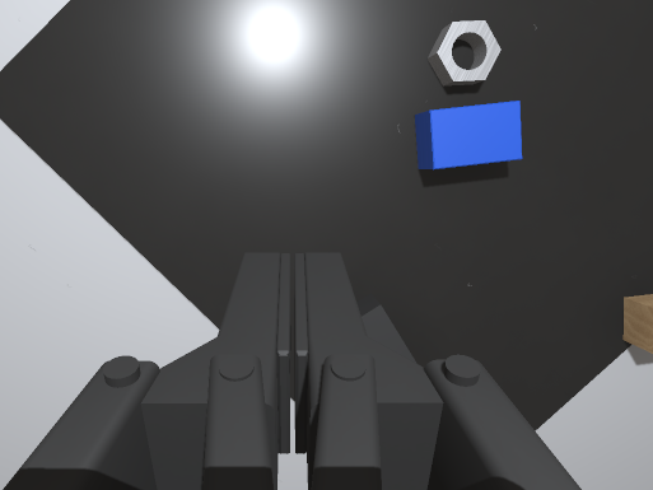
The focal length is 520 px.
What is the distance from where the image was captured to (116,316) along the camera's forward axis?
1.227 ft

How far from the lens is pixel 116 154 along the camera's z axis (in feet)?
1.167

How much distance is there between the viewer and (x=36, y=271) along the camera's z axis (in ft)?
1.186

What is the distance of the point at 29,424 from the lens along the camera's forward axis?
0.377 meters

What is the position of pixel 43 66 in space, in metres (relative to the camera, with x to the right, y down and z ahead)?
(-0.190, -0.119, 0.341)

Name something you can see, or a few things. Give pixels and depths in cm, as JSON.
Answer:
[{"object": "nut", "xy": [479, 46], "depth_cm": 36.9}, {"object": "block", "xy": [469, 135], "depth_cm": 35.3}]

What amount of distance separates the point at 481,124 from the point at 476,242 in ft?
0.304

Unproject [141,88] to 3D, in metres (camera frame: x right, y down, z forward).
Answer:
(-0.127, -0.107, 0.352)

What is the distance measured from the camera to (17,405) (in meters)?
0.374

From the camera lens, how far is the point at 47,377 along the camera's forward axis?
0.374 m

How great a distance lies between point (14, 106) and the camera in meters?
0.342

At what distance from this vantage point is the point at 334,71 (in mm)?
368
